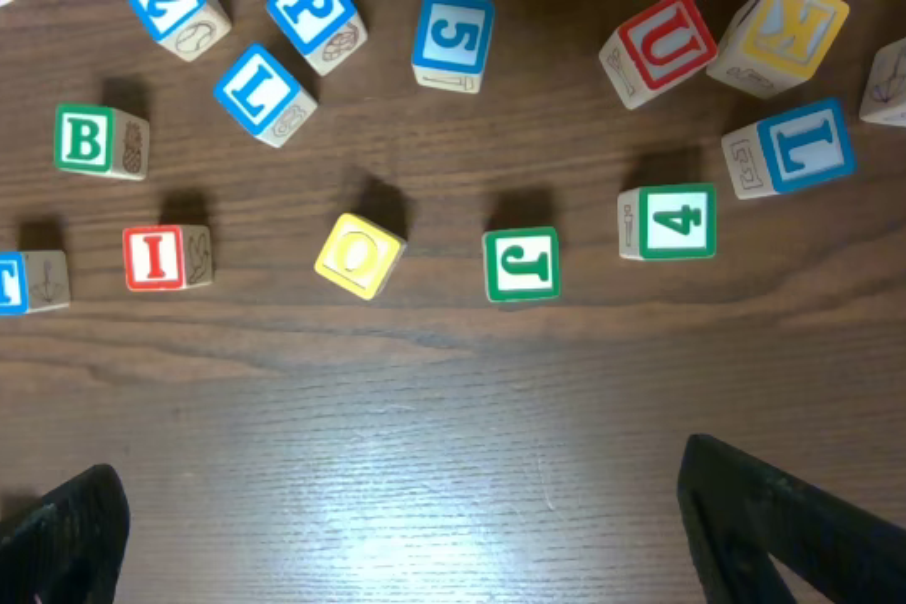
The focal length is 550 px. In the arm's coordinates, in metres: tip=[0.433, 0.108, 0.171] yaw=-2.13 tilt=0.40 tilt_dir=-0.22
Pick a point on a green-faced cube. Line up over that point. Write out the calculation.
Green-faced cube: pixel (522, 249)
Going straight down, the gripper lands at: (436, 351)
Gap right in the image ≈ 0.037 m
Gap up in the image ≈ 0.049 m
Image right, in the arm's axes = (cos(yaw), sin(yaw)) = (cos(-2.13), sin(-2.13)) = (-0.531, -0.848)
Image up, in the arm's axes = (-sin(yaw), cos(yaw)) = (0.848, -0.531)
Move = gap right × image right + gap up × image up = 0.037 × (-0.531, -0.848) + 0.049 × (0.848, -0.531) = (0.022, -0.057) m
Target = tip + move = (0.433, 0.108) + (0.022, -0.057) = (0.455, 0.051) m
Length of the move = √(0.022² + (-0.057)²) = 0.061 m
Already lined up (within 0.02 m)? 0.061 ≥ 0.02, so no
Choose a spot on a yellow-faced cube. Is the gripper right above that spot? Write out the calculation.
Yellow-faced cube: pixel (363, 249)
Going straight down, the gripper lands at: (436, 351)
Gap right in the image ≈ -0.031 m
Gap up in the image ≈ 0.049 m
Image right, in the arm's axes = (cos(yaw), sin(yaw)) = (cos(-2.13), sin(-2.13)) = (-0.531, -0.848)
Image up, in the arm's axes = (-sin(yaw), cos(yaw)) = (0.848, -0.531)
Move = gap right × image right + gap up × image up = -0.031 × (-0.531, -0.848) + 0.049 × (0.848, -0.531) = (0.058, 0.000) m
Target = tip + move = (0.433, 0.108) + (0.058, 0.000) = (0.491, 0.108) m
Length of the move = √(0.058² + 0.000²) = 0.058 m
Lined up (within 0.02 m)? 0.058 ≥ 0.02, so no
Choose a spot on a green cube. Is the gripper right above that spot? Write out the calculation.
Green cube: pixel (668, 217)
Going straight down, the gripper lands at: (436, 351)
Gap right in the image ≈ 0.095 m
Gap up in the image ≈ 0.063 m
Image right, in the arm's axes = (cos(yaw), sin(yaw)) = (cos(-2.13), sin(-2.13)) = (-0.531, -0.848)
Image up, in the arm's axes = (-sin(yaw), cos(yaw)) = (0.848, -0.531)
Move = gap right × image right + gap up × image up = 0.095 × (-0.531, -0.848) + 0.063 × (0.848, -0.531) = (0.003, -0.114) m
Target = tip + move = (0.433, 0.108) + (0.003, -0.114) = (0.436, -0.006) m
Length of the move = √(0.003² + (-0.114)²) = 0.114 m
Lined up (within 0.02 m)? 0.114 ≥ 0.02, so no
